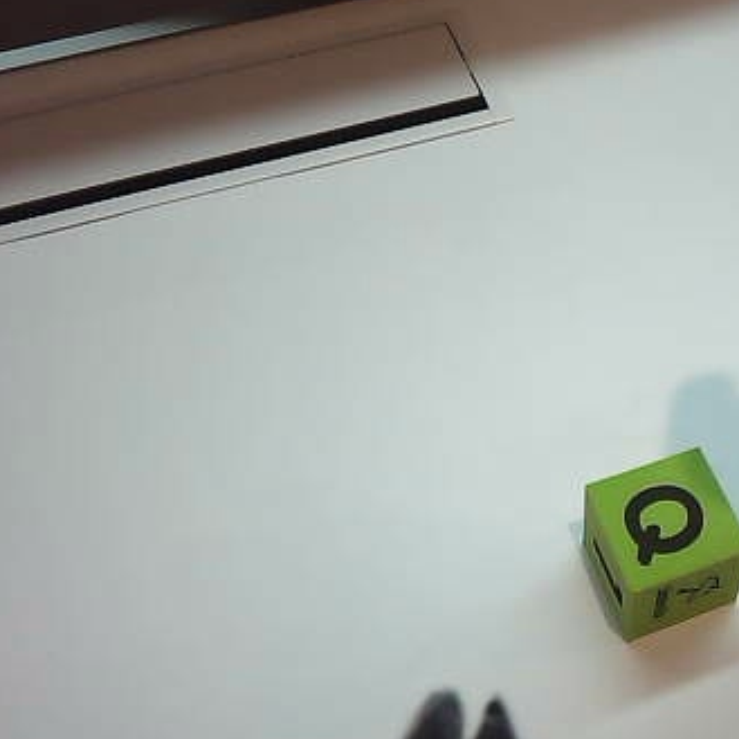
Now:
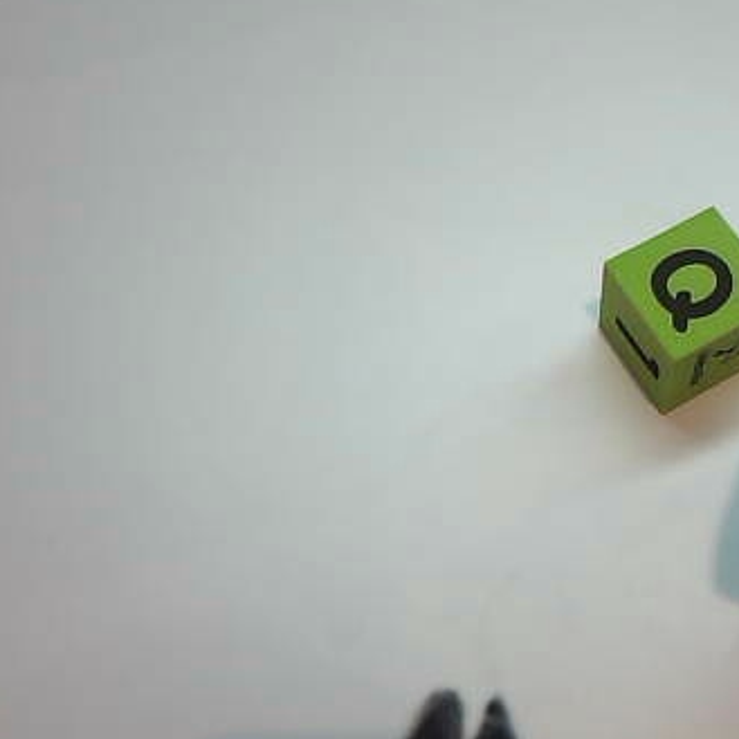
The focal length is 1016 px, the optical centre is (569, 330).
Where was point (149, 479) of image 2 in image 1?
[128, 736]
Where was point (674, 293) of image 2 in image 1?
[645, 526]
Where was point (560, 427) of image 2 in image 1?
[537, 659]
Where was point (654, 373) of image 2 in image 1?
[619, 602]
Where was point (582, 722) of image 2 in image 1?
out of view
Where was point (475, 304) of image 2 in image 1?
[450, 535]
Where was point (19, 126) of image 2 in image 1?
[10, 382]
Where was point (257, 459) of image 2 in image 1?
[236, 709]
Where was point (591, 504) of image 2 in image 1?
out of view
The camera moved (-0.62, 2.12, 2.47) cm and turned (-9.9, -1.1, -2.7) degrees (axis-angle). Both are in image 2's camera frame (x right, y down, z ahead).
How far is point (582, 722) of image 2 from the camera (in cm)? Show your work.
Same point in image 1: out of view, so can't triangulate
Estimated depth ≈ 36.4 cm
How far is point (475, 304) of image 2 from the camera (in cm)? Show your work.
Same point in image 1: (450, 535)
Lens distortion: small
With the camera's turn undone = (450, 535) rotated by (9.9, 1.1, 2.7) degrees = (467, 351)
Disparity in y = 351 - 304 = 47 px
Pixels from centre = 351 - 330 = 21 px
Depth = (focal length · move down - pixels from centre · move ahead) / disparity = (1016 · 2.12 - 21 · 2.47) / 47 = (2153.92 - 51.87) / 47 = 2102.05 / 47 = 44.7 cm
